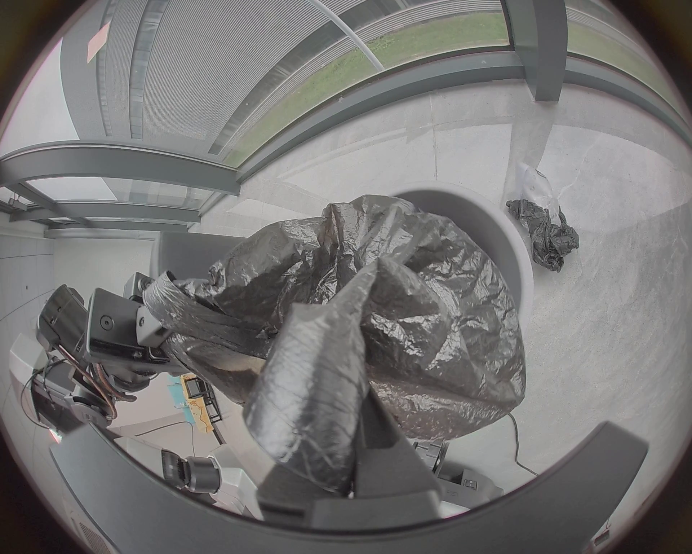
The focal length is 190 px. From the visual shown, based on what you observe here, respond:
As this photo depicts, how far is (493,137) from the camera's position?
0.253 m
